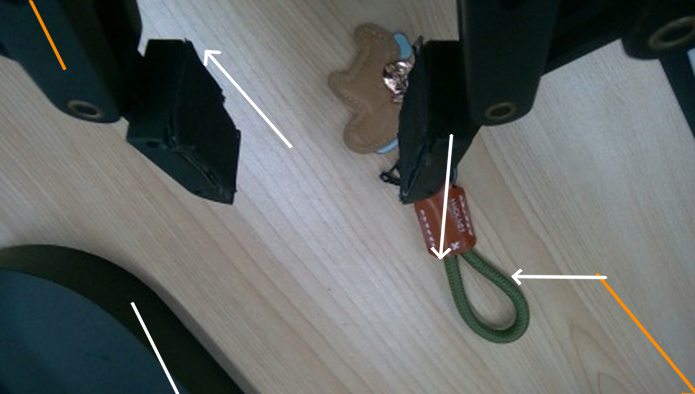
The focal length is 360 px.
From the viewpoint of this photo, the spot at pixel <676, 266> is 7.7 inches away.
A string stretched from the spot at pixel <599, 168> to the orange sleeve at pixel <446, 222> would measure 3.4 inches.
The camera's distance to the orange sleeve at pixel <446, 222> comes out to 6.9 inches.
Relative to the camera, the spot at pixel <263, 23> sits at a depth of 6.4 inches.
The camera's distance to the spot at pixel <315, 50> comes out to 6.5 inches.
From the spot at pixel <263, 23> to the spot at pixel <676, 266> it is 9.9 inches.
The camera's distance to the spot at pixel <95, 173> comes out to 7.0 inches.
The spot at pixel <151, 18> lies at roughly 6.3 inches from the camera.
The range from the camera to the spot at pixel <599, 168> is 7.1 inches.
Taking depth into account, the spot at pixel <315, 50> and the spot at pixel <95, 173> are 5.0 inches apart.
